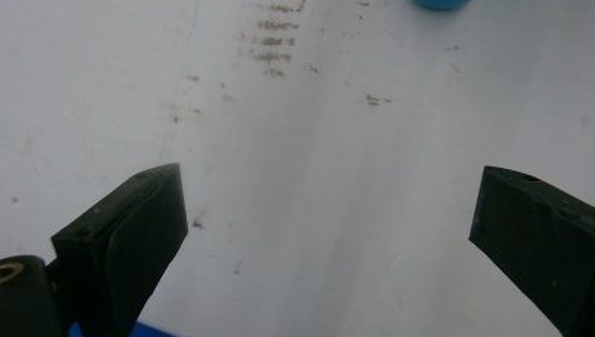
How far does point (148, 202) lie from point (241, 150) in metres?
0.139

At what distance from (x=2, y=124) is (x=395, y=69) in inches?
11.88

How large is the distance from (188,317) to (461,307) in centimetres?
17.4

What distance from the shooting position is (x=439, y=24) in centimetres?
19.7

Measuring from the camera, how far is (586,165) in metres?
0.181

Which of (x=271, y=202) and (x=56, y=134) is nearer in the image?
(x=271, y=202)

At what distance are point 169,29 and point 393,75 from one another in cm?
16.1

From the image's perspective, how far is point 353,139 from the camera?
20.2cm

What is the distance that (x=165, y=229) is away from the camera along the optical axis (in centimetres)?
8.4

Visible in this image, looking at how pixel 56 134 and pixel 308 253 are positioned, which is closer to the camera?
pixel 308 253

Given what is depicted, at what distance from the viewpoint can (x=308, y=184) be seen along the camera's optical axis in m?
0.205

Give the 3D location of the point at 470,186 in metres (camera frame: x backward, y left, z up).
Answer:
(-0.190, -0.104, -0.011)

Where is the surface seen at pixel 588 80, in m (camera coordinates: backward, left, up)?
(-0.183, -0.169, 0.051)

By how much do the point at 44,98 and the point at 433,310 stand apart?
12.43 inches

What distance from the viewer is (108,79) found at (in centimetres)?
23.2

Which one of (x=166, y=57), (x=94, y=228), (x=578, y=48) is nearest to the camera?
(x=94, y=228)

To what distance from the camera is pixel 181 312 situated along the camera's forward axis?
214 millimetres

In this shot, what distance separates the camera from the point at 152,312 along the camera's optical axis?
8.57 inches

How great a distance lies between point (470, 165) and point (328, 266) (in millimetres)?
106

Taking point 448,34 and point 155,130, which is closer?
point 448,34

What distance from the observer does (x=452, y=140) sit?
19.3cm

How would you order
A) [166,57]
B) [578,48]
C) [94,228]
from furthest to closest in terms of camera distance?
[166,57], [578,48], [94,228]

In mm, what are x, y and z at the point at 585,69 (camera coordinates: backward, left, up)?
(-183, -167, 58)
